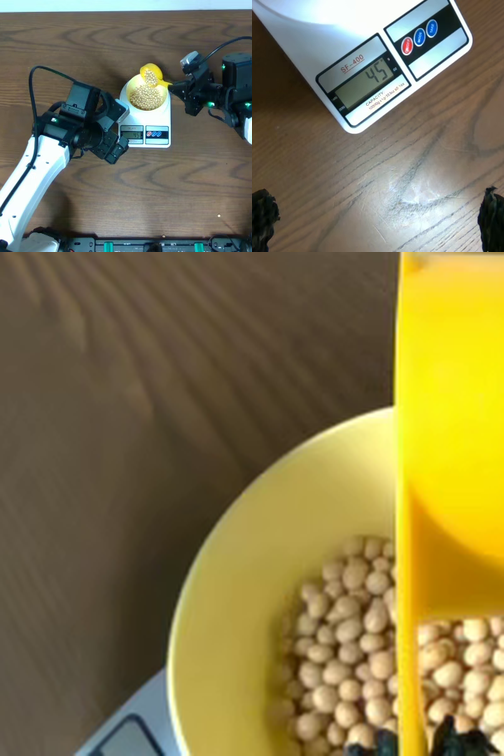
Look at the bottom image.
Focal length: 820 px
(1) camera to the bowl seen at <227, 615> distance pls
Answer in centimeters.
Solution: The bowl seen at <227, 615> appears at a camera distance of 21.8 cm.
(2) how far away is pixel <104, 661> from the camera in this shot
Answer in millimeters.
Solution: Pixel <104, 661> has a depth from the camera of 321 mm.
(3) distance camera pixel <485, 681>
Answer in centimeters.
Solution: In camera coordinates, pixel <485, 681> has a depth of 20.0 cm.
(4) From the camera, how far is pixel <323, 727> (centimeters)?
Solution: The camera sees pixel <323, 727> at a depth of 21.5 cm.
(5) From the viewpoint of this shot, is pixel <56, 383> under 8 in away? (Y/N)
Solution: N.
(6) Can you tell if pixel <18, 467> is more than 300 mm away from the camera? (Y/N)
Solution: Y.
